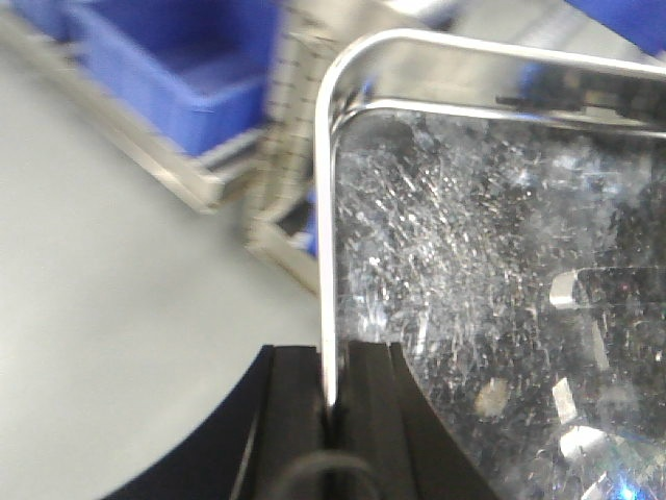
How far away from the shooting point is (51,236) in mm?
1285

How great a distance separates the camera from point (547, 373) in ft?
0.589

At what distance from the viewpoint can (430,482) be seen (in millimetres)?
77

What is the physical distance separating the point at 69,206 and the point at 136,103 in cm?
43.9

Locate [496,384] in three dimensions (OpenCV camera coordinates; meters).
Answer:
(0.060, 0.054, 0.175)

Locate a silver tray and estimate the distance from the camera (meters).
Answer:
[500, 311], 0.182 meters

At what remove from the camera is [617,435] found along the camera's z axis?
185 mm

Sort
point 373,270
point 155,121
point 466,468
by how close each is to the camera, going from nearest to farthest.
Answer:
point 466,468 → point 373,270 → point 155,121

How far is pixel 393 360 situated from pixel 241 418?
1.45 inches

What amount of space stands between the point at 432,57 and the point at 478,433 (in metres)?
0.131

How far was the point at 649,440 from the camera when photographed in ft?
0.631

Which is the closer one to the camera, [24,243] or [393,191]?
[393,191]

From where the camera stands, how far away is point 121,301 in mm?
1242

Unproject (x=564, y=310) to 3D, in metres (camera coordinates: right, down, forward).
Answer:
(0.090, 0.032, 0.190)

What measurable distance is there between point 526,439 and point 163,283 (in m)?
1.162

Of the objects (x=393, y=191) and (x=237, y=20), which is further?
(x=237, y=20)

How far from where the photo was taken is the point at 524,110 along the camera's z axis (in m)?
0.210

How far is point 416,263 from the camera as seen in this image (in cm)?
17.5
